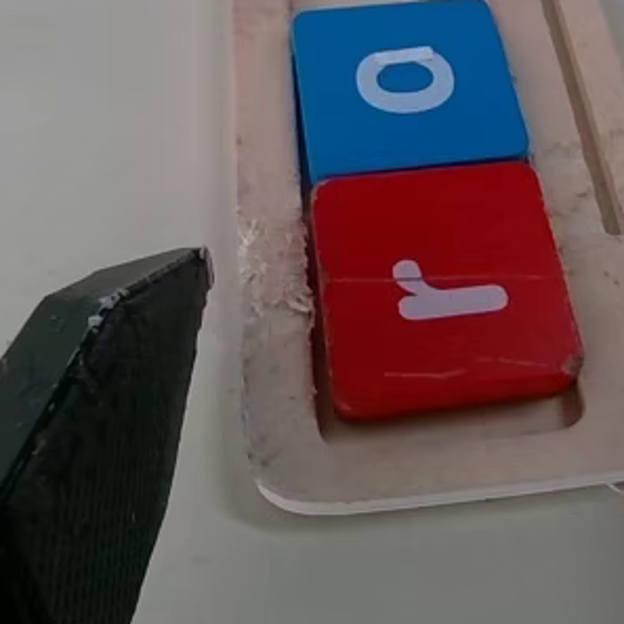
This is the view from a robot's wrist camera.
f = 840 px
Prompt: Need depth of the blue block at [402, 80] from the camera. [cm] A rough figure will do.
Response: The blue block at [402, 80] sits about 12cm away.

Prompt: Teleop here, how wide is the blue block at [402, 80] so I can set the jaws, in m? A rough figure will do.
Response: Something like 0.03m.

